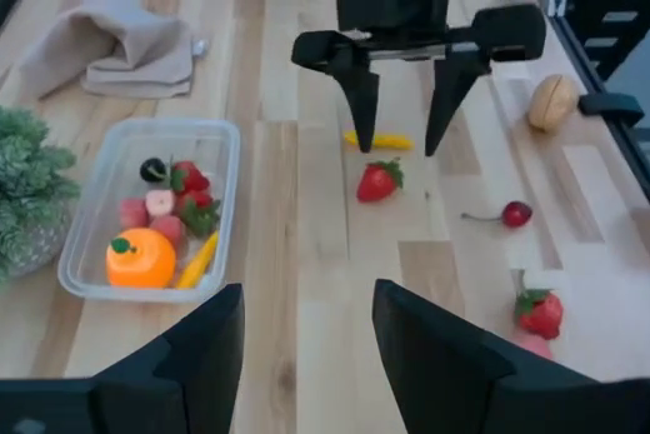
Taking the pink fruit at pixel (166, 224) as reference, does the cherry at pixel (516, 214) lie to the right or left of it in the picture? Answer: right
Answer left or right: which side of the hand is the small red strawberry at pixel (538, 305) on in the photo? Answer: right
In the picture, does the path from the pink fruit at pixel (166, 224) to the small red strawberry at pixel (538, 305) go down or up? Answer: down
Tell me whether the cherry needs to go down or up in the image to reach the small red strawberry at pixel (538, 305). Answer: down
